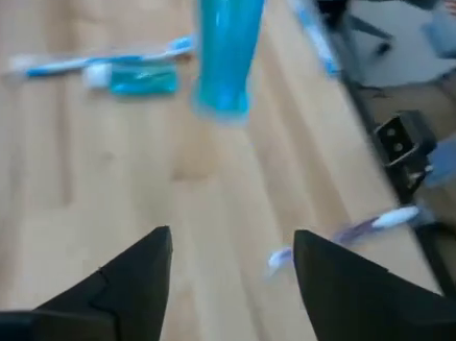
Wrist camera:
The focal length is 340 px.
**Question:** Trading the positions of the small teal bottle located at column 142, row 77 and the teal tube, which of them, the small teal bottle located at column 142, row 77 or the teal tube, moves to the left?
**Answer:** the teal tube

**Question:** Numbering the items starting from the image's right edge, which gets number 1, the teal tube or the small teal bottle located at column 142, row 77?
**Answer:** the teal tube

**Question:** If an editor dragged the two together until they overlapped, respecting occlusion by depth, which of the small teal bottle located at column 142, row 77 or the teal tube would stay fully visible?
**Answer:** the teal tube

